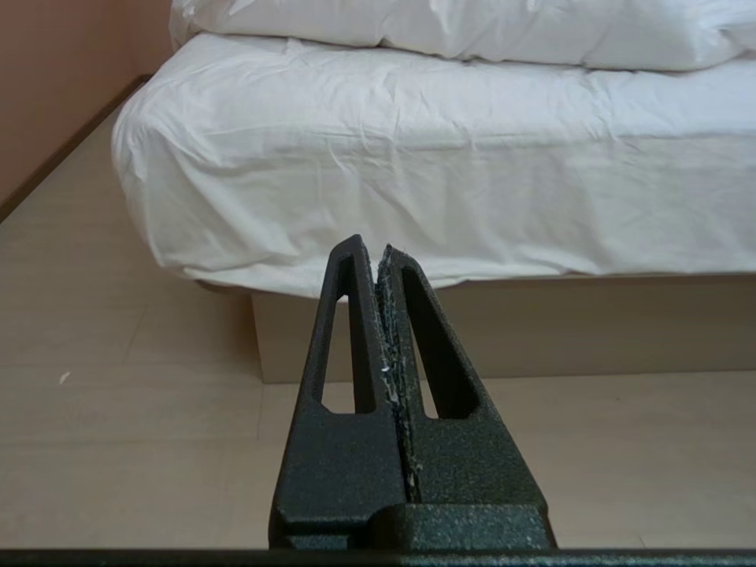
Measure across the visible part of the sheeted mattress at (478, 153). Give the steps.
Actual span ≈ 34.0 cm
Endpoints: (476, 61), (481, 278)
Span in the image = √((481 − 476)² + (278 − 61)²) = 217 px
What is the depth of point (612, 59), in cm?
74.0
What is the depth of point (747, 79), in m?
0.75
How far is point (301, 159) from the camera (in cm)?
69.4
